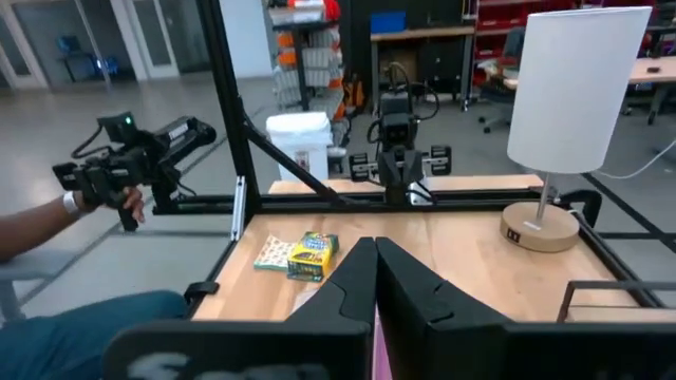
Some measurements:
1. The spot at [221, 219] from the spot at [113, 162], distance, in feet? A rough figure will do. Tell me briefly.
Close to 6 ft.
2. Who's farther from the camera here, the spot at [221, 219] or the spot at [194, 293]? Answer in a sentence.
The spot at [221, 219] is further.
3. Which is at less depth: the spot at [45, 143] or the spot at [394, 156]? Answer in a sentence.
That's the spot at [394, 156].
